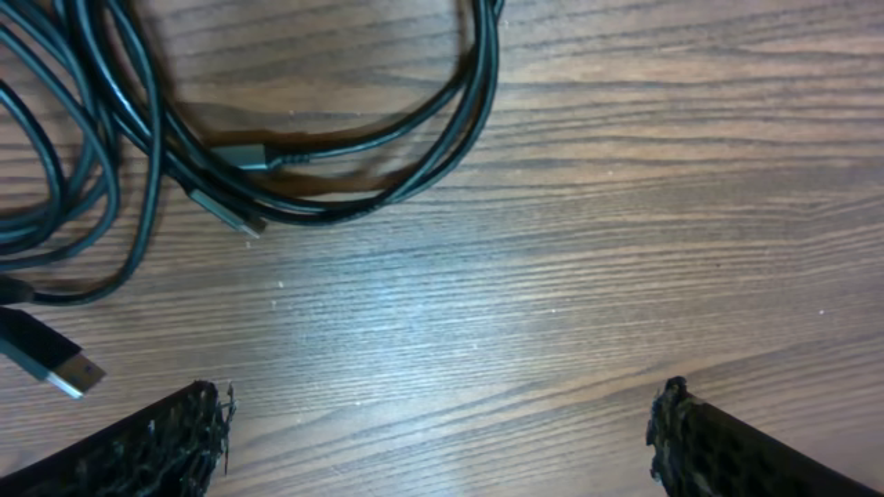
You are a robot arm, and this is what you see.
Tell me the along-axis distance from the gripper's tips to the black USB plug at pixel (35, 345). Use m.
0.054 meters
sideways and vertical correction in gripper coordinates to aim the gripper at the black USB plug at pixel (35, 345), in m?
0.142 meters to the left / 0.027 meters down
